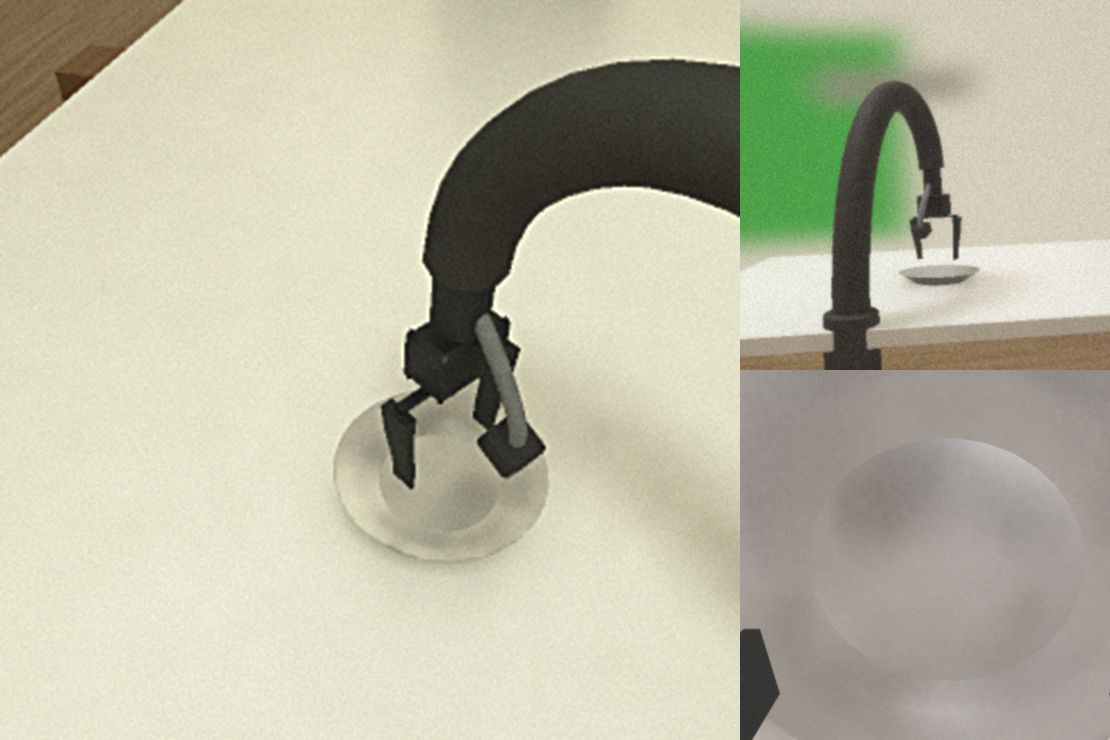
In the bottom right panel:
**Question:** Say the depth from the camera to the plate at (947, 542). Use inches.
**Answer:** 4.6 inches

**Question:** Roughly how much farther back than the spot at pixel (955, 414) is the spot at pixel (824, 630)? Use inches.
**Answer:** 1.7 inches

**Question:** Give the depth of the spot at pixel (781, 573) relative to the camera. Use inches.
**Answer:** 4.9 inches

